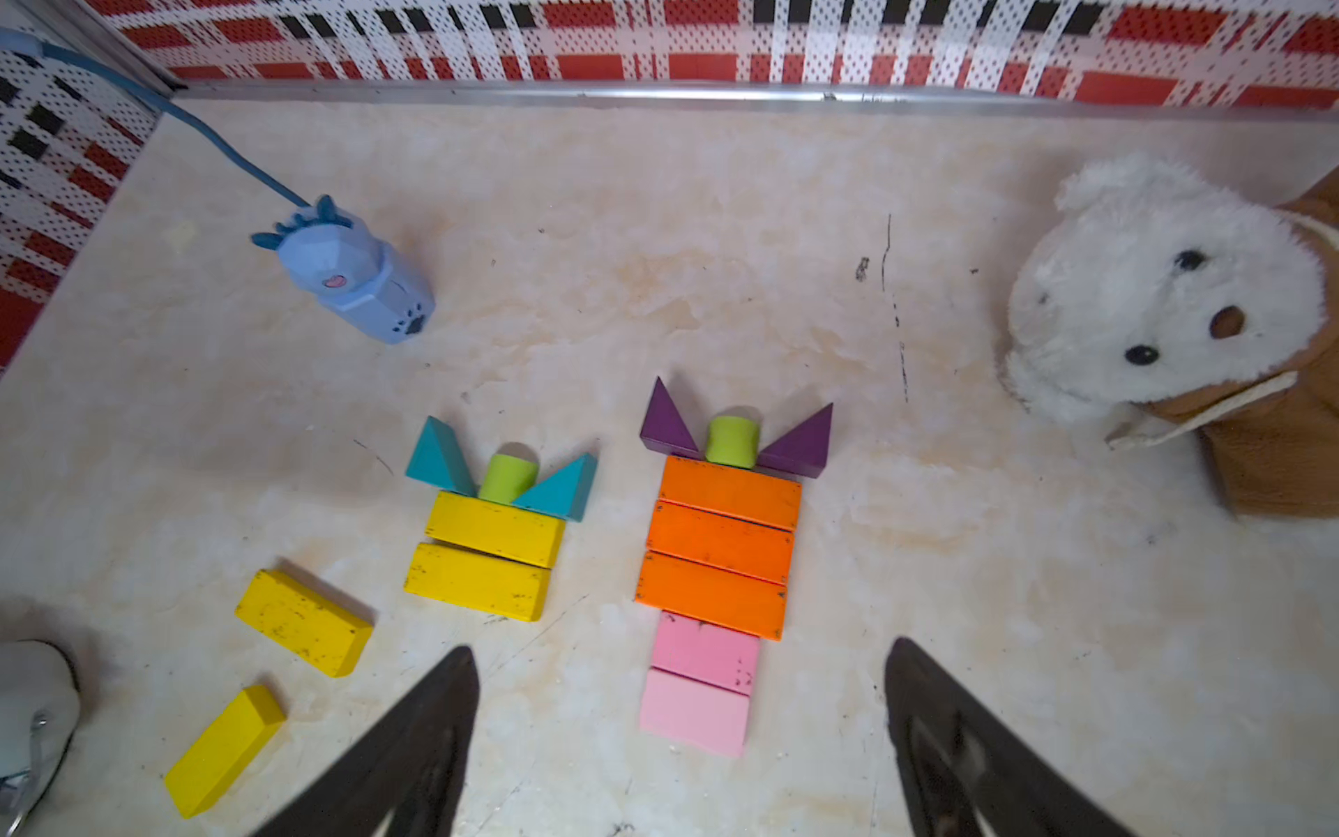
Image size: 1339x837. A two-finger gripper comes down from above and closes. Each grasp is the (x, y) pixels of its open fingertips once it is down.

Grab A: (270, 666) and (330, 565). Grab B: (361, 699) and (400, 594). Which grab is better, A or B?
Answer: A

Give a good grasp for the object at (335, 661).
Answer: [[286, 661], [331, 579]]

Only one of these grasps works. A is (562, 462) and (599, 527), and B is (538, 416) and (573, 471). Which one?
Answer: A

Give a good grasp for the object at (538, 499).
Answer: [[538, 472], [594, 532]]

